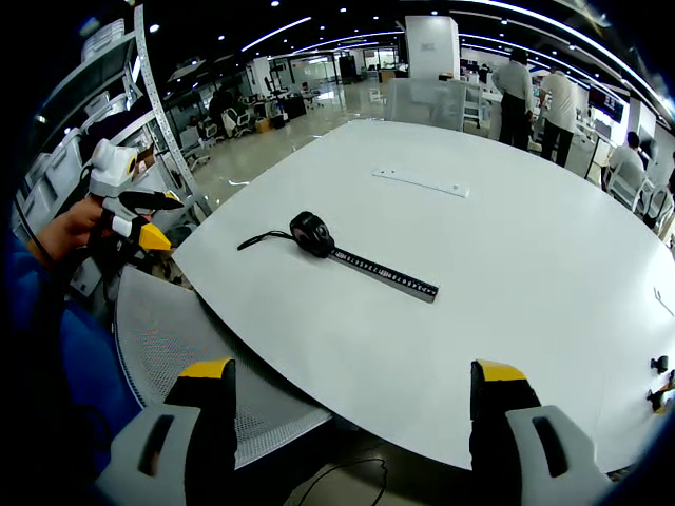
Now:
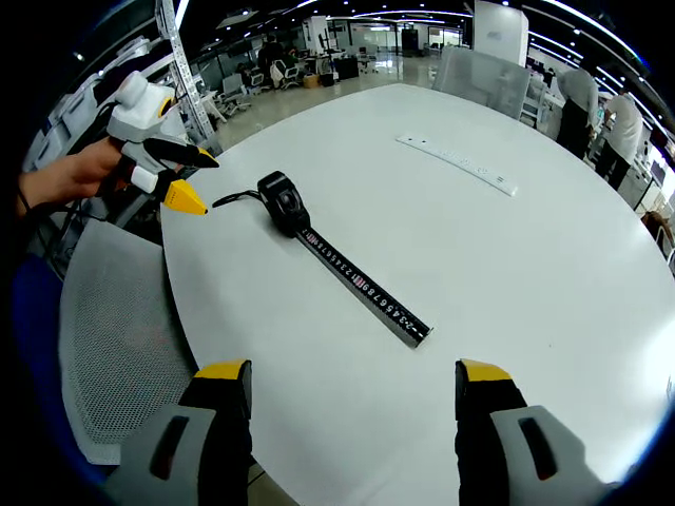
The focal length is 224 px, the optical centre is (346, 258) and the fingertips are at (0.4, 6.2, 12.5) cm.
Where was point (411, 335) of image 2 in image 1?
[428, 294]
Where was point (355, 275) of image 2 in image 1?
[380, 270]
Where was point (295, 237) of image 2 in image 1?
[327, 257]
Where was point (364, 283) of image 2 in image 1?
[388, 273]
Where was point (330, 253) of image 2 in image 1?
[358, 261]
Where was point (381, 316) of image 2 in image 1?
[405, 290]
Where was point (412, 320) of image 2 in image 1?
[426, 286]
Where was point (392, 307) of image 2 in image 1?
[411, 282]
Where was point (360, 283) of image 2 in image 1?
[385, 274]
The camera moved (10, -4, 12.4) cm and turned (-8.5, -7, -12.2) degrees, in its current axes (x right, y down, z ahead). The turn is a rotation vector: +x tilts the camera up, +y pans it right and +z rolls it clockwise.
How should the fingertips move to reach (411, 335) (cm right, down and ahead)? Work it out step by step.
Match in image 1: (428, 294)
Lens distortion: small
Without the rotation = (428, 294) rotated by (8.5, 7, 12.2) degrees = (452, 282)
Disparity in y = 282 - 335 = -53 px
Pixels from centre = 282 - 258 = 24 px
Depth = (focal length · move down - pixels from centre · move ahead) / disparity = (224 · (-4) - 24 · 12.4) / (-53) = (-896 - 297.6) / (-53) = -1193.6 / (-53) = 22.5 cm
Right of the camera ≈ 7.0 cm
Down from the camera ≈ 8.4 cm
From the fingertips = (right, down, depth) - fingertips = (7.0, 8.4, 22.5) - (0.4, 6.2, 12.5) = (6.6, 2.2, 10.0) cm
Is that point where the fingertips would close? no
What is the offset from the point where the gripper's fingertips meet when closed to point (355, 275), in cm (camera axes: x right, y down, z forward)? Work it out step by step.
Match in image 1: (380, 270)
Lens distortion: small
Without the rotation = (380, 270) rotated by (8.5, 7, 12.2) degrees = (409, 247)
Disparity in x = 409 - 355 = 54 px
Pixels from centre = 409 - 346 = 63 px
Depth = (focal length · move right - pixels from centre · move ahead) / disparity = (224 · 10 - 63 · 12.4) / 54 = (2240 - 781.2) / 54 = 1458.8 / 54 = 27.0 cm
Right of the camera = (x - centre x) · depth / focal length = (355 - 346) · 27.0 / 224 = 1.1 cm
Down from the camera = (y - centre y) · depth / focal length = (275 - 258) · 27.0 / 224 = 2.0 cm
From the fingertips = (right, down, depth) - fingertips = (1.1, 2.0, 27.0) - (0.4, 6.2, 12.5) = (0.7, -4.2, 14.5) cm
Is that point where the fingertips would close? no
